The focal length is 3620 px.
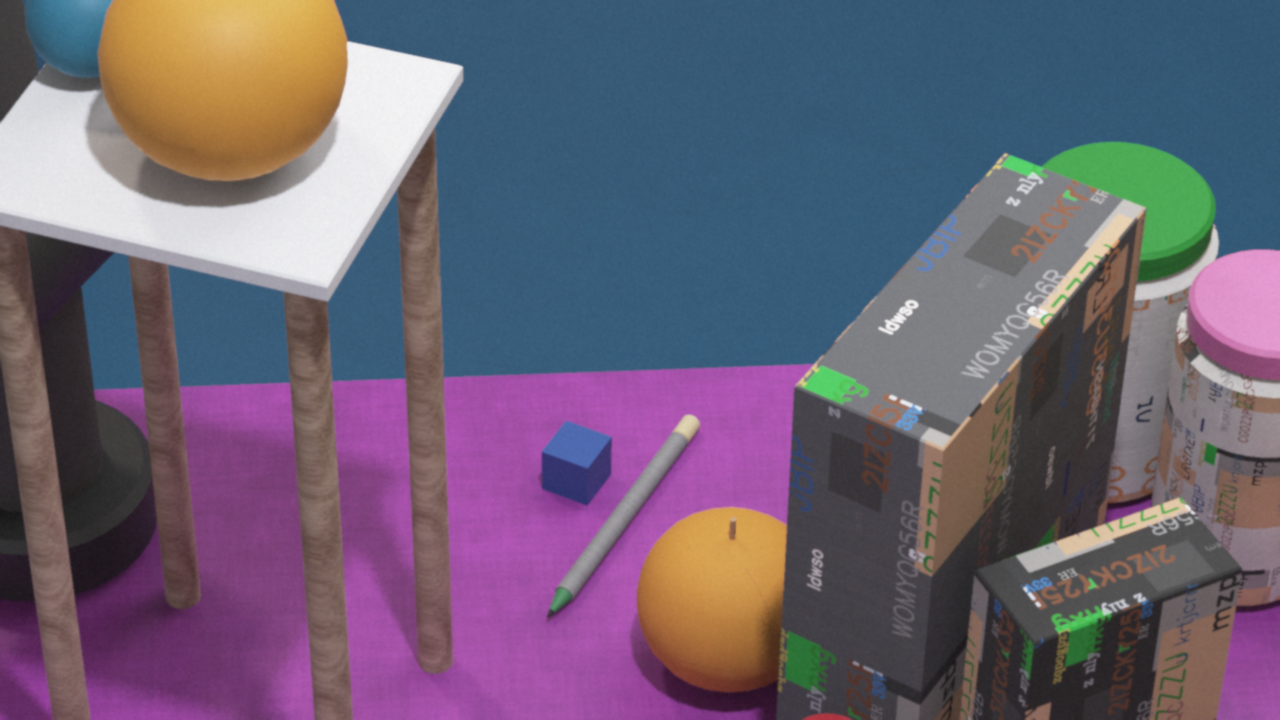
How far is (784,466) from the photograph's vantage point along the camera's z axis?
60.87 inches

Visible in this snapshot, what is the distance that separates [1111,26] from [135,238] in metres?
1.775

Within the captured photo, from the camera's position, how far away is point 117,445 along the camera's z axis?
4.922ft

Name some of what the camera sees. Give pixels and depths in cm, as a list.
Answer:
- cube (576, 462): 151.5 cm

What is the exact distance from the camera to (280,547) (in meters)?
1.506

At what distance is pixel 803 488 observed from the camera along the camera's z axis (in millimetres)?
1290

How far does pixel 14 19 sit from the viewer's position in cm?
133.5

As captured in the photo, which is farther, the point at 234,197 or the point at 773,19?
the point at 773,19

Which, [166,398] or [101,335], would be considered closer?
[166,398]

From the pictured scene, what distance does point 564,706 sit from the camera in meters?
1.442

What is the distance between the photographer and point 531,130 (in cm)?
276.4

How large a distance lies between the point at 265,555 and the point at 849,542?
31.2cm

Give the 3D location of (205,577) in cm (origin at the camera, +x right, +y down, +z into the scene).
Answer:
(-17.9, 9.0, 149.3)

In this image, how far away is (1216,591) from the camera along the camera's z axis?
1.280 m

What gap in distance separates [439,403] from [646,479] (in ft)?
0.618

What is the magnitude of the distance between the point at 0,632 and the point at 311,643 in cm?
21.3

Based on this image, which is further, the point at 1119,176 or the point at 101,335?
the point at 101,335

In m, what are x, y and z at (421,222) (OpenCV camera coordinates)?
(-0.078, -0.049, 1.297)
